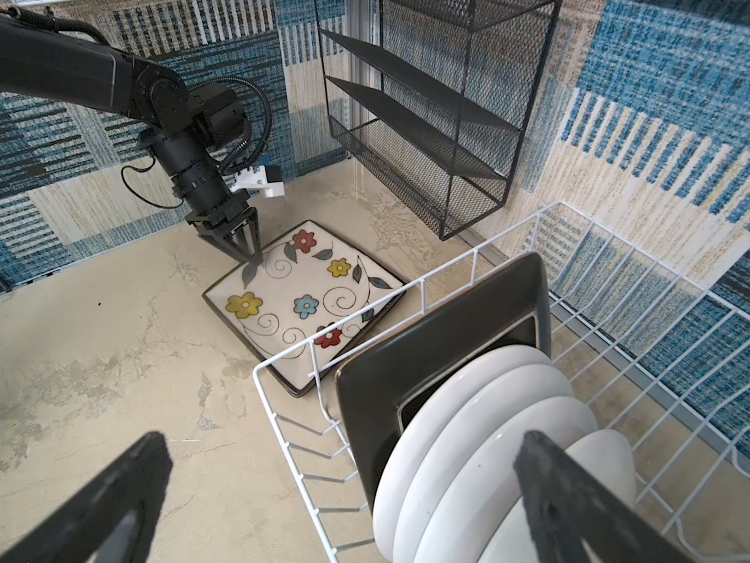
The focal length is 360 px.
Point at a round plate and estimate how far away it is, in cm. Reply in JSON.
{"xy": [482, 494], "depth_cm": 21.0}
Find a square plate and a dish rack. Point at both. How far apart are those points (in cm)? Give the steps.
Square plate: at (276, 301), depth ≈ 50.8 cm
Dish rack: at (716, 397), depth ≈ 40.1 cm
Difference in the image plane ≈ 51.9 cm
Depth difference = 50.8 - 40.1 = 10.7 cm
Total distance = √(difference in the image plane² + depth difference²) = √(51.9² + 10.7²) = 53.0 cm
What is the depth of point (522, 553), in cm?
19.3
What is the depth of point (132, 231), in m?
0.701
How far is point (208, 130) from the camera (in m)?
0.454
